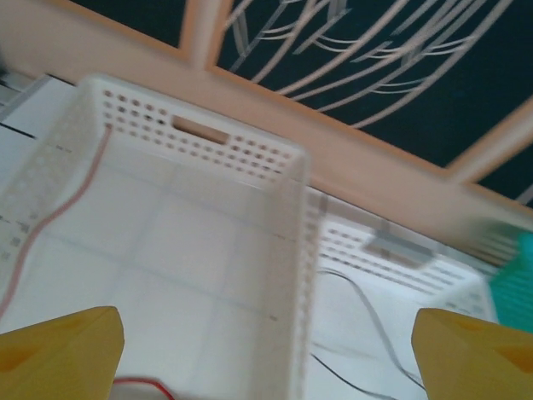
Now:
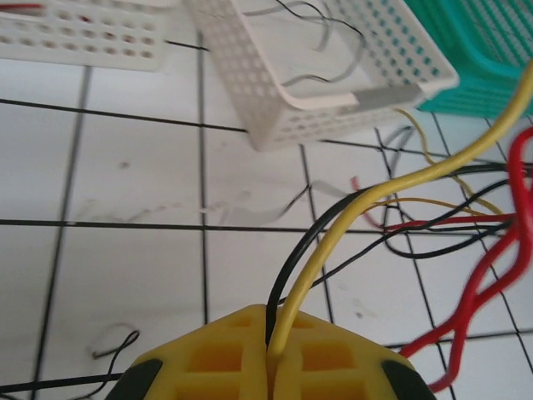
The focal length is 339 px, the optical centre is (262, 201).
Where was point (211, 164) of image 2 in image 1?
out of view
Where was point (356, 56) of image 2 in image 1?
out of view
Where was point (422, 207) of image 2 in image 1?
out of view
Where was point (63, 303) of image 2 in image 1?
out of view
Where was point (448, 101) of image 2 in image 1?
out of view
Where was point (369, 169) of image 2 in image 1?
out of view
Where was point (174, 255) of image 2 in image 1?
out of view
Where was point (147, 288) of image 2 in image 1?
out of view
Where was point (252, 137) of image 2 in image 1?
out of view
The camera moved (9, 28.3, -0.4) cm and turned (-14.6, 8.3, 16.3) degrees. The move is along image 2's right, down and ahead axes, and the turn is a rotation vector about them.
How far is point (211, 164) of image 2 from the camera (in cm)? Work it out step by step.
Match in image 1: out of view, so can't triangulate
Depth ≈ 29.4 cm
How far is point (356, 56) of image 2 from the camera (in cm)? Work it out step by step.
Match in image 1: out of view, so can't triangulate
Depth ≈ 42.1 cm
